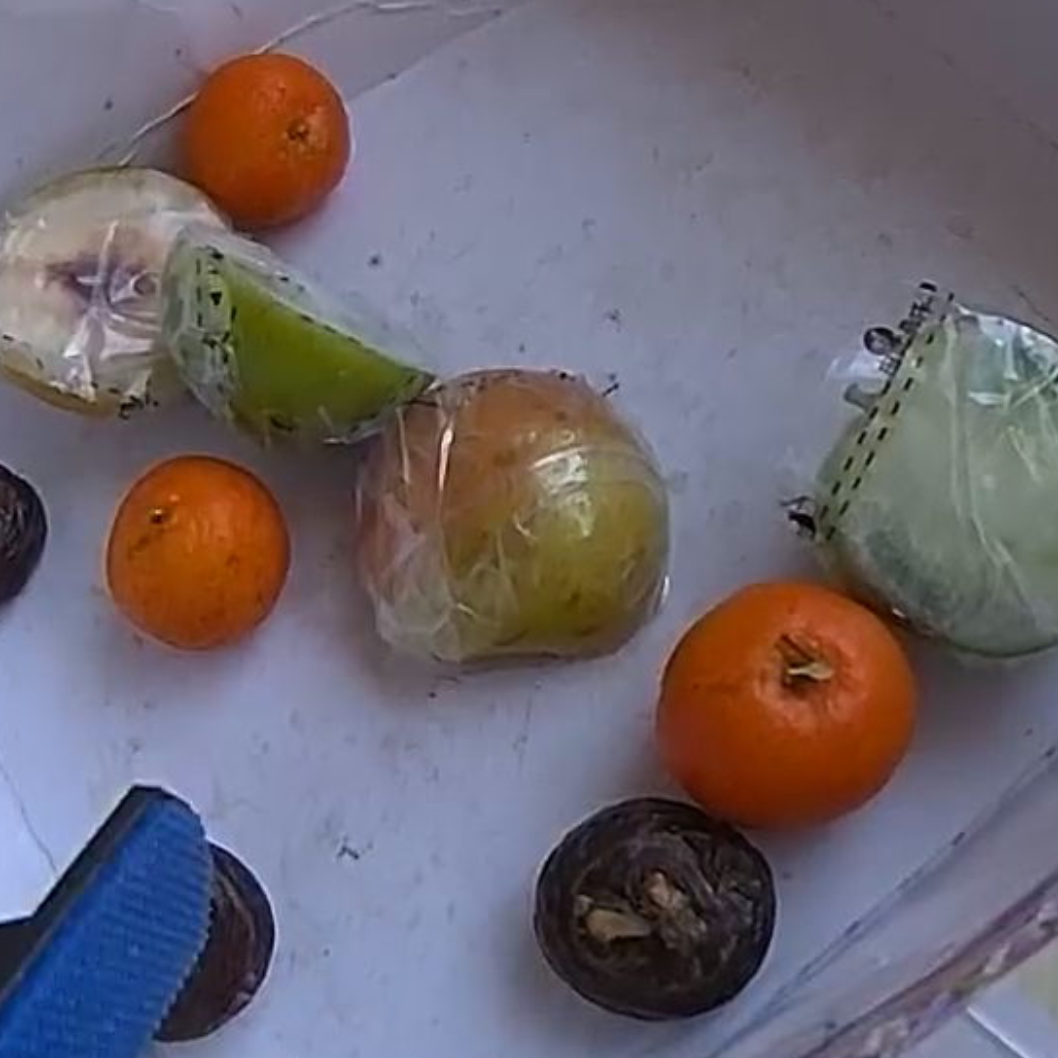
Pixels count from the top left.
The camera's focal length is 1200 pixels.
Which way in the image should the pale fruit at pixel (516, 512) be dragged so it ends up nearer the round orange fruit at pixel (786, 706), right or left?
Right.
If every pixel's y is replaced by the image height minus y, which side of the round orange fruit at pixel (786, 706) does the pale fruit at pixel (516, 512) land on, right or left?
Left.
